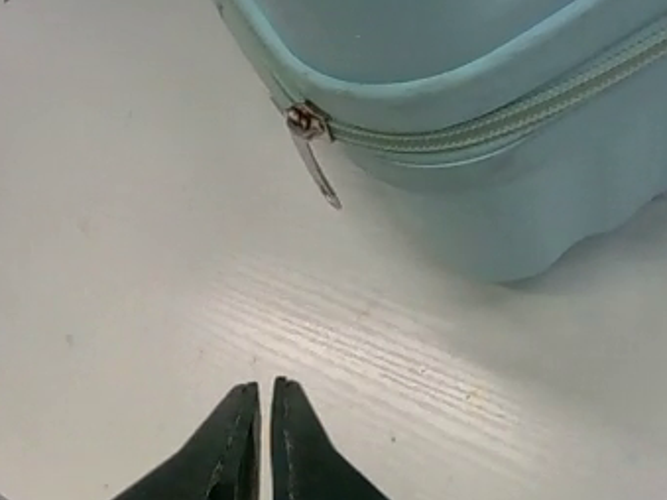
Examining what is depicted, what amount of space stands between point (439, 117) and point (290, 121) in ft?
0.129

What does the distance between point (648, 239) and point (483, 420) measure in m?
0.087

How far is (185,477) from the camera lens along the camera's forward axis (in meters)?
0.094

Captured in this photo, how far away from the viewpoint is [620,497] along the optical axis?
246mm

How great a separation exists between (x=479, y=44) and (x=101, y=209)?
25.7 centimetres

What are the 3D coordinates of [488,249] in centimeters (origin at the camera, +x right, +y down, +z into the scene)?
(4.8, 0.0, 24.2)

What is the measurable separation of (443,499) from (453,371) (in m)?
0.046

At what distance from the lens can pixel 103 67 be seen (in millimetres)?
414

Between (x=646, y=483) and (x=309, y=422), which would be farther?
(x=646, y=483)

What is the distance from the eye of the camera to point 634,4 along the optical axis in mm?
163

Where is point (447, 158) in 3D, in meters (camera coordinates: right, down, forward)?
(0.027, -0.021, 0.182)

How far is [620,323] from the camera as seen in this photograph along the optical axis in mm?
270

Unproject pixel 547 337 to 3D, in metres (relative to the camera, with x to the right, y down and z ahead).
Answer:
(0.076, 0.031, 0.276)

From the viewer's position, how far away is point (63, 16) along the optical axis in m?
0.443

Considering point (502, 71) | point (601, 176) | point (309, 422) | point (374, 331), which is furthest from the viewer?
point (374, 331)

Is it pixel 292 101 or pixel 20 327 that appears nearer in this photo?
pixel 292 101

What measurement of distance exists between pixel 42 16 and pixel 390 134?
345 millimetres

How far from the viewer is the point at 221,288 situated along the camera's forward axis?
0.331 meters

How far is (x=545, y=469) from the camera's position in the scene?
257 millimetres

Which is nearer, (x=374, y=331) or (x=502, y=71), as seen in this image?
(x=502, y=71)

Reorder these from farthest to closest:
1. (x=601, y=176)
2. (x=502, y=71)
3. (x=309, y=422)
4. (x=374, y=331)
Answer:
(x=374, y=331) > (x=601, y=176) > (x=502, y=71) > (x=309, y=422)

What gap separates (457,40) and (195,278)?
0.678 ft

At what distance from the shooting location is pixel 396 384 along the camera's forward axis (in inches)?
11.31
